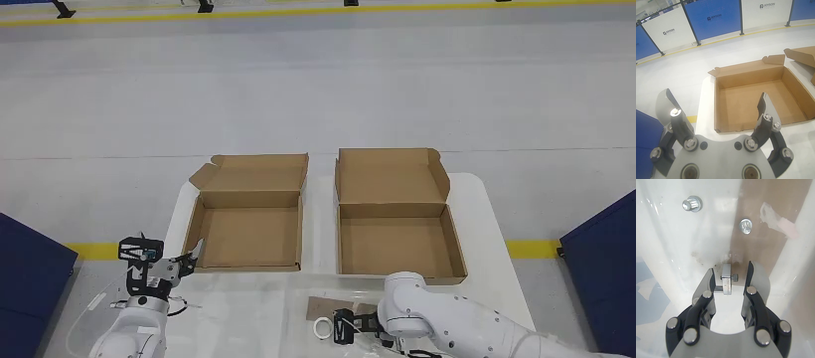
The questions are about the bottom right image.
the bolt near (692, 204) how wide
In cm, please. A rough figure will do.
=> roughly 2cm
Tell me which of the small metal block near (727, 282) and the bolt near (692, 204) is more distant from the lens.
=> the small metal block
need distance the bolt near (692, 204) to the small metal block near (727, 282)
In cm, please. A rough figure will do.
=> roughly 9cm
